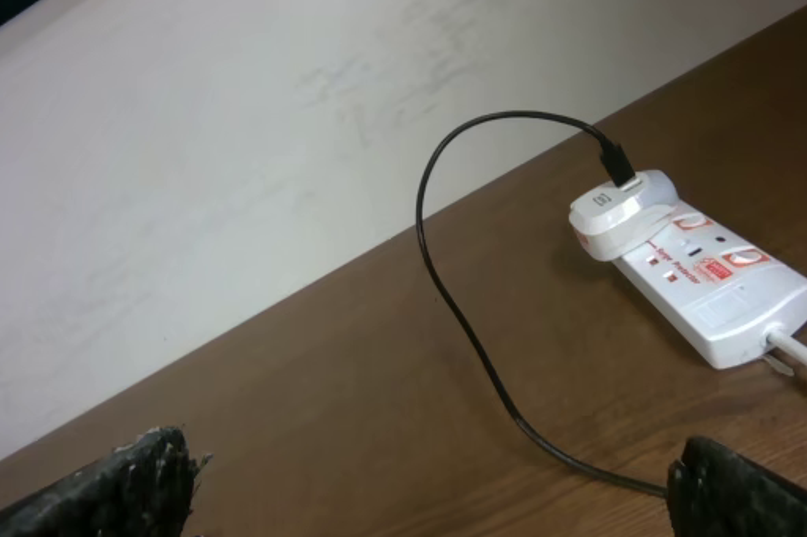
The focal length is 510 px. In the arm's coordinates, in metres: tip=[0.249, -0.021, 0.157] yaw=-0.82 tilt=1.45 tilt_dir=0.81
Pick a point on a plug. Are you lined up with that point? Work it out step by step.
Plug: at (615, 153)
Where the gripper would land, going straight down: below the image
Offset right in the image ≈ 0.088 m
Offset up in the image ≈ 0.278 m
Image right, in the arm's axes = (cos(yaw), sin(yaw)) = (cos(-0.82), sin(-0.82)) = (0.682, -0.731)
Image up, in the arm's axes = (-sin(yaw), cos(yaw)) = (0.731, 0.682)
Move = offset right · image right + offset up · image up = 0.088 · (0.682, -0.731) + 0.278 · (0.731, 0.682) = (0.263, 0.125) m
Target = tip + move = (0.249, -0.021) + (0.263, 0.125) = (0.512, 0.104) m
Distance to move = √(0.263² + 0.125²) = 0.291 m
Lined up (within 0.02 m)? 0.291 ≥ 0.02, so no
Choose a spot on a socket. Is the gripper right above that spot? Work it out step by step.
Socket: at (713, 277)
Where the gripper would land, going straight down: below the image
Offset right in the image ≈ 0.103 m
Offset up in the image ≈ 0.191 m
Image right, in the arm's axes = (cos(yaw), sin(yaw)) = (cos(-0.82), sin(-0.82)) = (0.682, -0.731)
Image up, in the arm's axes = (-sin(yaw), cos(yaw)) = (0.731, 0.682)
Move = offset right · image right + offset up · image up = 0.103 · (0.682, -0.731) + 0.191 · (0.731, 0.682) = (0.210, 0.055) m
Target = tip + move = (0.249, -0.021) + (0.210, 0.055) = (0.459, 0.034) m
Distance to move = √(0.210² + 0.055²) = 0.217 m
Lined up (within 0.02 m)? 0.217 ≥ 0.02, so no
